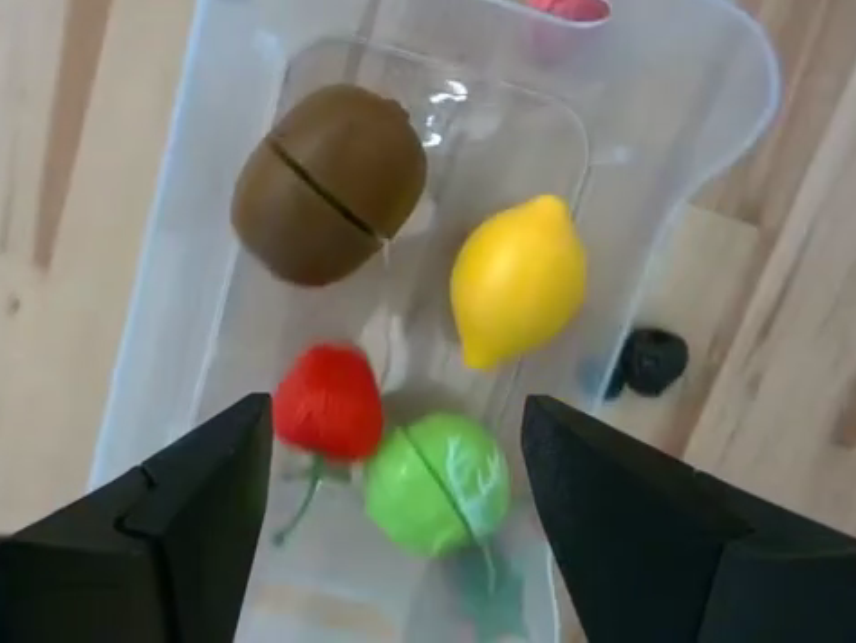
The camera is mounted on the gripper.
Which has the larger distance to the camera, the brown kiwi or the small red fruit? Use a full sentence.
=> Comparing the small red fruit and the brown kiwi, the more distant object is the small red fruit.
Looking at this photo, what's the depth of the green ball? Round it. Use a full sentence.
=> Relative to the camera, the green ball sits at a depth of 19 centimetres.
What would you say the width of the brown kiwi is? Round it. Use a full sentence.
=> The true width of the brown kiwi is 5 centimetres.
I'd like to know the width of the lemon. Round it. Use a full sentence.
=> The real width of the lemon is roughly 5 centimetres.
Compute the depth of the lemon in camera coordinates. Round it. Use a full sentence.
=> The distance between the lens and the lemon is 18 centimetres.
